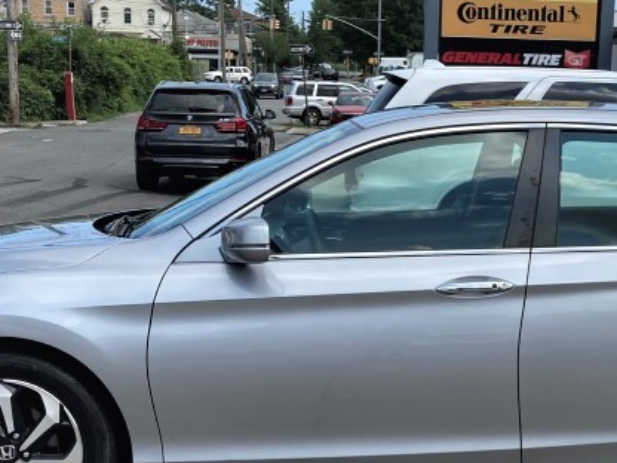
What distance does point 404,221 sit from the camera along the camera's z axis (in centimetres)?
422

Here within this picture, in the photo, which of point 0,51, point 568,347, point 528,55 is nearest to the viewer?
point 568,347

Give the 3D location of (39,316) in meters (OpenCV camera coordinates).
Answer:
(-0.93, 0.30, 4.09)

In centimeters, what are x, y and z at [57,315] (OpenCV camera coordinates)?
(-87, 30, 409)

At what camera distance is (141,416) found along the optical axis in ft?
13.5

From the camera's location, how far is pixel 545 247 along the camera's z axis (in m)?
4.09

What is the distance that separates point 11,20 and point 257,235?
114 ft

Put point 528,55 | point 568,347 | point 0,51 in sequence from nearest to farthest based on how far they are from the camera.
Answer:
point 568,347, point 528,55, point 0,51

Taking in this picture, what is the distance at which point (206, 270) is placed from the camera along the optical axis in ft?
13.5

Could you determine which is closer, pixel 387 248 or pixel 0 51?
pixel 387 248

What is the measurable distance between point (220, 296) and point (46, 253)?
0.71 meters

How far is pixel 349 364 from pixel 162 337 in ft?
2.17

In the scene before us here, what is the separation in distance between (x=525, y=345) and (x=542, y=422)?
0.30 metres

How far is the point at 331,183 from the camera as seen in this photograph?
425cm

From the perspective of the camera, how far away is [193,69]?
6647 cm

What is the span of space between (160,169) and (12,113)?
22.0 meters

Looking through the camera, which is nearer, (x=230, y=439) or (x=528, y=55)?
(x=230, y=439)

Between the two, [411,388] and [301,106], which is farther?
[301,106]

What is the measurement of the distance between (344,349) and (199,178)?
14689 mm

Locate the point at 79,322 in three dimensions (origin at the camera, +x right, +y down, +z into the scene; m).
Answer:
(-0.79, 0.32, 4.09)

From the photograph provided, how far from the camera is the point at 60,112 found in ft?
136

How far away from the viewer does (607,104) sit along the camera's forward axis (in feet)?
15.2

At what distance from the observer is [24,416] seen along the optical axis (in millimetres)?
4160
